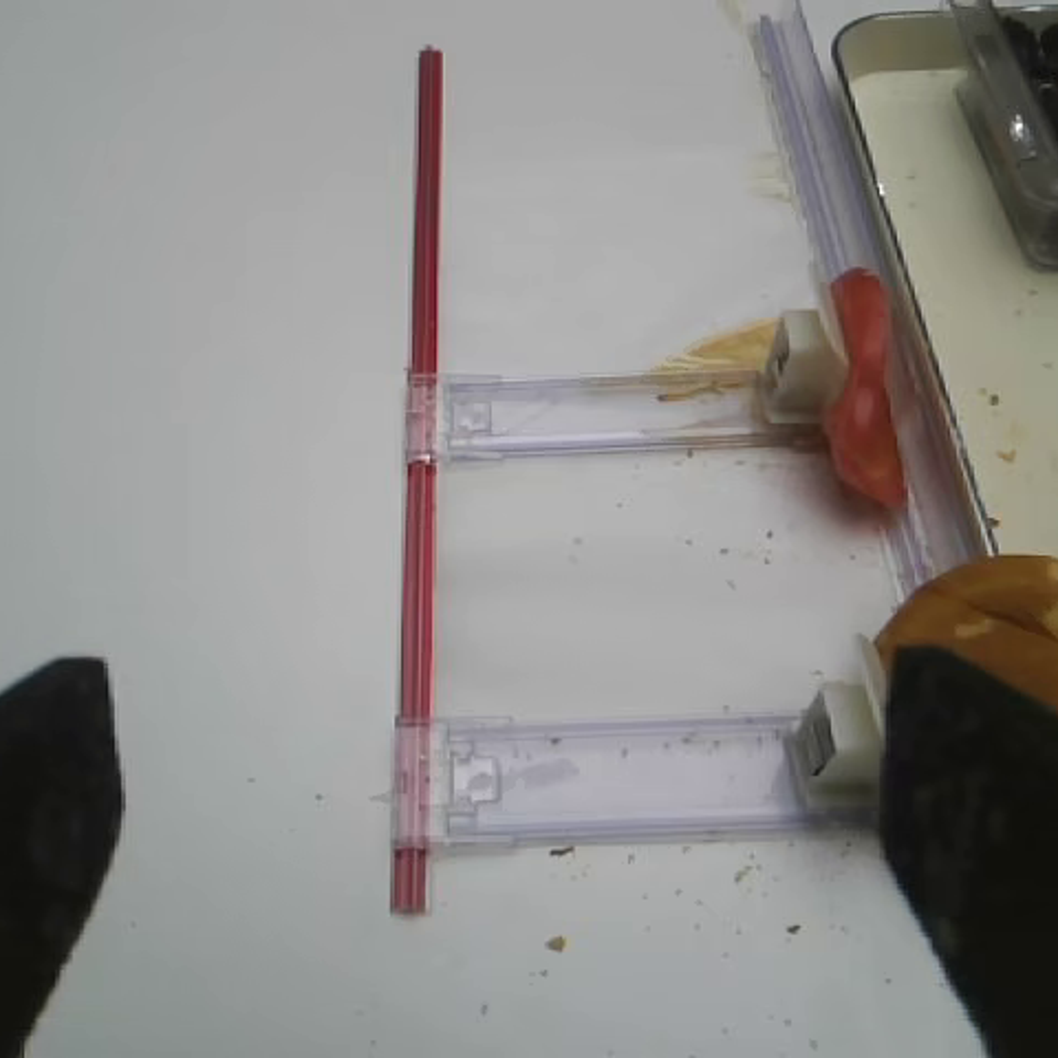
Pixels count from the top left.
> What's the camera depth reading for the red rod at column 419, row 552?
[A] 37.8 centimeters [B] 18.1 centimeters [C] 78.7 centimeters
[A] 37.8 centimeters
